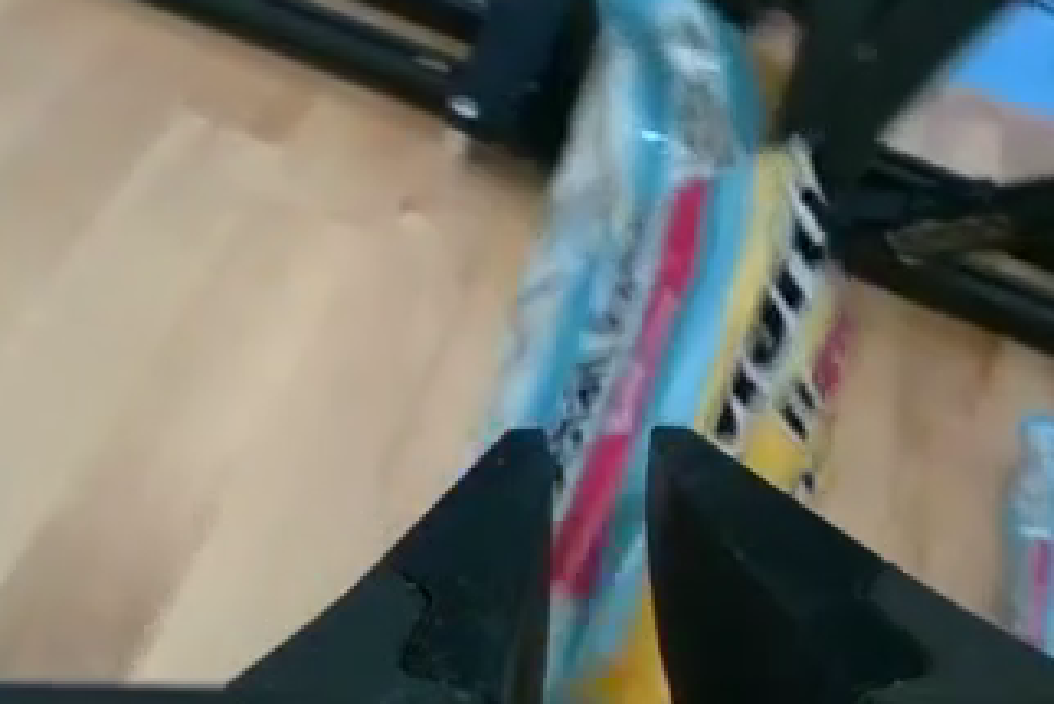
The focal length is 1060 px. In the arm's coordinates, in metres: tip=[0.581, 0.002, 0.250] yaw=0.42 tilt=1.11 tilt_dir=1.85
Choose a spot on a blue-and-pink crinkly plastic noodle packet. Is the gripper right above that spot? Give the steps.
Blue-and-pink crinkly plastic noodle packet: at (666, 338)
Going straight down, the gripper lands: below the picture
Gap right in the picture ≈ 0.015 m
Gap up in the picture ≈ 0.028 m
Picture right, in the arm's axes = (cos(yaw), sin(yaw)) = (cos(0.42), sin(0.42)) = (0.913, 0.408)
Picture up, in the arm's axes = (-sin(yaw), cos(yaw)) = (-0.408, 0.913)
Move = gap right × picture right + gap up × picture up = 0.015 × (0.913, 0.408) + 0.028 × (-0.408, 0.913) = (0.002, 0.032) m
Target = tip + move = (0.581, 0.002) + (0.002, 0.032) = (0.583, 0.034) m
Distance to move = √(0.002² + 0.032²) = 0.032 m
Lined up (within 0.02 m)? 0.032 ≥ 0.02, so no
